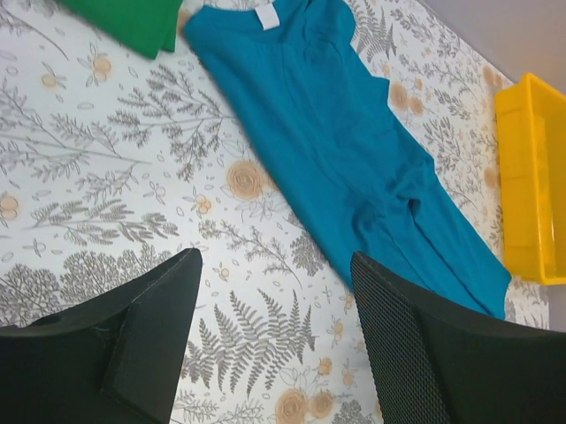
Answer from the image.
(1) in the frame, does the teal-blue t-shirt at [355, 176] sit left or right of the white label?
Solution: right
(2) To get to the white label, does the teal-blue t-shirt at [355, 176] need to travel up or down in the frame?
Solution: up
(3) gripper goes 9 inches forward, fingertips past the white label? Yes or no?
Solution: no
